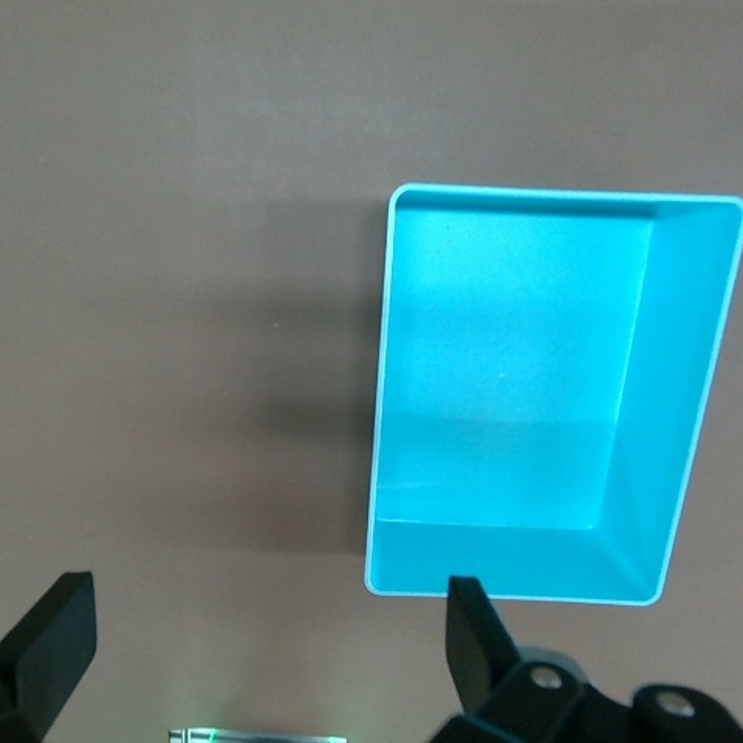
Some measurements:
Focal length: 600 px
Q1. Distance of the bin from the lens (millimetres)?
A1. It's 452 millimetres away.

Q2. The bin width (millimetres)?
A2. About 253 millimetres, judging by the image.

